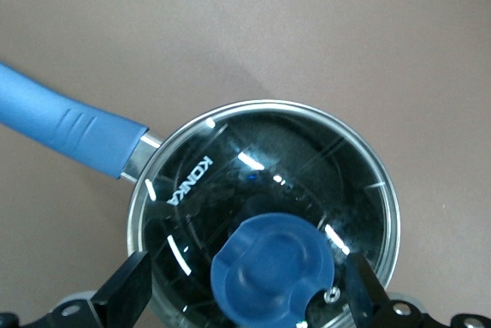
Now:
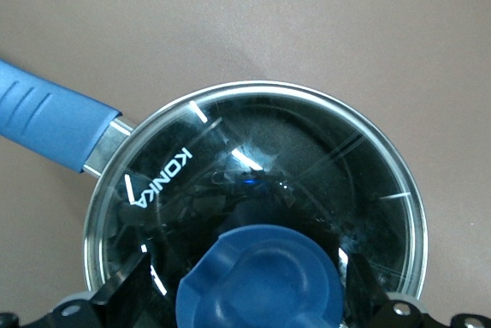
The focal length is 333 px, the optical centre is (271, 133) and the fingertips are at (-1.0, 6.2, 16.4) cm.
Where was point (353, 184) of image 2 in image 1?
[342, 177]
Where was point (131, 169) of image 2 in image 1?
[162, 175]
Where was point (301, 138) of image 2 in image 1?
[297, 141]
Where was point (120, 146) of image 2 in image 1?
[152, 156]
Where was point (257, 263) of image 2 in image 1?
[268, 242]
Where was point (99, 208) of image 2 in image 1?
[140, 207]
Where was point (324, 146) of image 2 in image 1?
[316, 146]
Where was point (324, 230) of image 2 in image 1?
[318, 216]
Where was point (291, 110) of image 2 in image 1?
[288, 121]
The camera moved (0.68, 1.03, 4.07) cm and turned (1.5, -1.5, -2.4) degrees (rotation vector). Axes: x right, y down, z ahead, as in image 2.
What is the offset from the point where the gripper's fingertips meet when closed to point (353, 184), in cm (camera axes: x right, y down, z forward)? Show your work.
Same point in image 1: (342, 177)
Lens distortion: small
Corrected for the turn = (342, 177) rotated by (-1.5, 1.5, 2.4) degrees = (349, 189)
Disparity in y = 189 - 184 = 5 px, too small to triangulate
Depth ~ 17.0 cm
Right of the camera = (x - centre x) * depth / focal length = (353 - 271) * 17.0 / 333 = 4.2 cm
Down from the camera = (y - centre y) * depth / focal length = (184 - 133) * 17.0 / 333 = 2.6 cm
Offset = (right, down, depth) - fingertips = (4.2, 2.6, 17.0) - (-1.0, 6.2, 16.4) = (5.2, -3.6, 0.6) cm
Between the fingers? no
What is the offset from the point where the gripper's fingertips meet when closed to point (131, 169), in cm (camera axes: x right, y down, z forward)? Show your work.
Same point in image 1: (162, 175)
Lens distortion: small
Corrected for the turn = (162, 175) rotated by (-1.5, 1.5, 2.4) degrees = (169, 179)
Disparity in x = 169 - 131 = 38 px
Pixels from centre = 169 - 271 = -102 px
Depth = (focal length * move right - pixels from centre * move ahead) / disparity = (333 * 0.68 - (-102) * 4.07) / 38 = (226.44 - (-415.14)) / 38 = 641.58 / 38 = 16.9 cm
Right of the camera = (x - centre x) * depth / focal length = (131 - 271) * 16.9 / 333 = -7.1 cm
Down from the camera = (y - centre y) * depth / focal length = (169 - 133) * 16.9 / 333 = 1.8 cm
Offset = (right, down, depth) - fingertips = (-7.1, 1.8, 16.9) - (-1.0, 6.2, 16.4) = (-6.1, -4.4, 0.5) cm
Between the fingers? no
